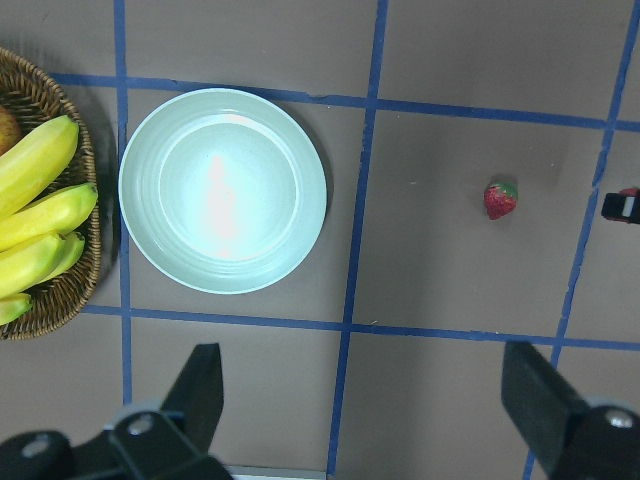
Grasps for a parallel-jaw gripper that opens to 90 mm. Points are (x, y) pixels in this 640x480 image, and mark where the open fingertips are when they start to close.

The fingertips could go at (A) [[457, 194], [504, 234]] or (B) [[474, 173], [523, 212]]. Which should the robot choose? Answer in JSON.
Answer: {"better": "B", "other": "slips"}

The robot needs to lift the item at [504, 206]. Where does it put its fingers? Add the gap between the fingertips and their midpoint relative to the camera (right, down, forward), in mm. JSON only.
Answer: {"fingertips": [[476, 197], [519, 199]], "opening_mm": 44, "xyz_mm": [171, -40, 471]}

